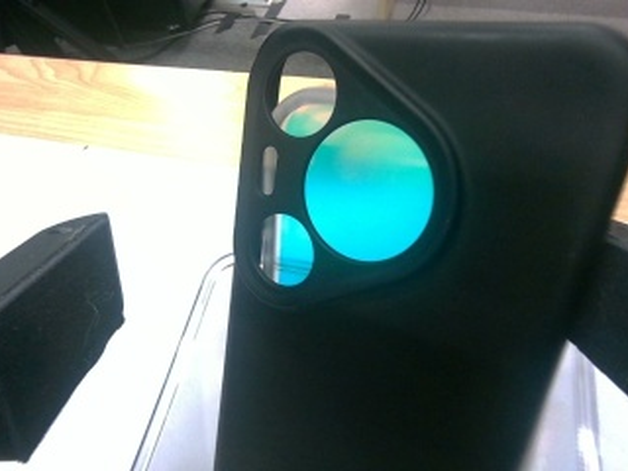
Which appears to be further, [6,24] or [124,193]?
[6,24]

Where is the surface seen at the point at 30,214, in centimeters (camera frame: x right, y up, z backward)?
(-16.3, 1.2, -23.8)

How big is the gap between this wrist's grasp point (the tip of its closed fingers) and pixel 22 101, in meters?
0.341

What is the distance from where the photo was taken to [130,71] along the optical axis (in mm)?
334

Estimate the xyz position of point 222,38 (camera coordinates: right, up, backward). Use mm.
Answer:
(-306, 661, -1413)

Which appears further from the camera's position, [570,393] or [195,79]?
[195,79]

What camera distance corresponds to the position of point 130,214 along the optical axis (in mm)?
230

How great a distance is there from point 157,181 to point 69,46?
1368 mm

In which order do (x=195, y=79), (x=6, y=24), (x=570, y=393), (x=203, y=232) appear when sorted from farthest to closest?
(x=6, y=24)
(x=195, y=79)
(x=203, y=232)
(x=570, y=393)

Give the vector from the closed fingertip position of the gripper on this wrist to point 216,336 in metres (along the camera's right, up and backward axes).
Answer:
(-0.048, -0.038, -0.075)

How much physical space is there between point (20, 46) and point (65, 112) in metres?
1.229

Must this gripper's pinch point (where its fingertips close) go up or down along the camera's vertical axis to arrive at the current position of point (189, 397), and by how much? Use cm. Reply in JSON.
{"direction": "down", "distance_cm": 6.1}

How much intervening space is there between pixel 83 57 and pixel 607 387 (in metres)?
1.566

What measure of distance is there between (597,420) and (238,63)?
4.483 feet

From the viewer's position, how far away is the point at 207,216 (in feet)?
0.730

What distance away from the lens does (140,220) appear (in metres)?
0.227

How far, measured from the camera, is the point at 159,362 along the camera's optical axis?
0.184m

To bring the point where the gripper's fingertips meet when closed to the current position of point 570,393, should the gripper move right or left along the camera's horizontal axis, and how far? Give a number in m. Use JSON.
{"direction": "right", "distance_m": 0.088}

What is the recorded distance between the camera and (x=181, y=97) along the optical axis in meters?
0.309

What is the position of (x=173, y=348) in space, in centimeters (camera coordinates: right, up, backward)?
(-6.2, -5.0, -18.7)

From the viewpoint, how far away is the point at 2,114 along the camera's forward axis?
324mm

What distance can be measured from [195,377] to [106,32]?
4.759 ft

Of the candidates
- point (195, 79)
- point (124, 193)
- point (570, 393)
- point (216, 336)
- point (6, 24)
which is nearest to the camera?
point (570, 393)

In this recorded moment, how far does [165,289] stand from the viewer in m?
0.203

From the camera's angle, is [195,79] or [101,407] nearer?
[101,407]

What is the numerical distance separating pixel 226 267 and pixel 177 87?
0.588ft

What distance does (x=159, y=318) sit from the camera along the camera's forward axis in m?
0.195
